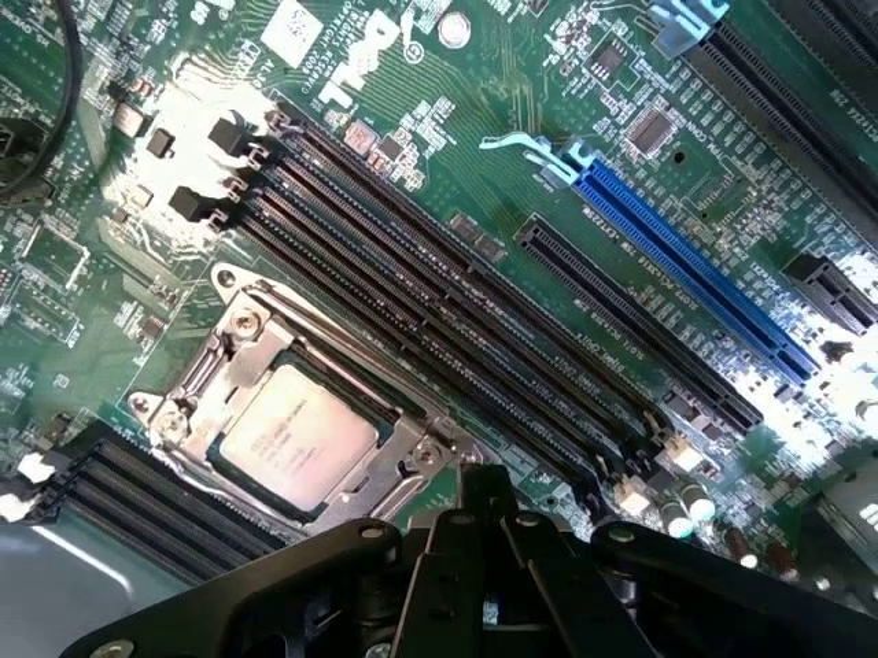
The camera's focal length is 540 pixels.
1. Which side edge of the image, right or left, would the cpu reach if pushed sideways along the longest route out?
Right.
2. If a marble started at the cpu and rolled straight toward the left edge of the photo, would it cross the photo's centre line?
No.
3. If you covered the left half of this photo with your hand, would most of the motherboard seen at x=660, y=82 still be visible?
Yes.
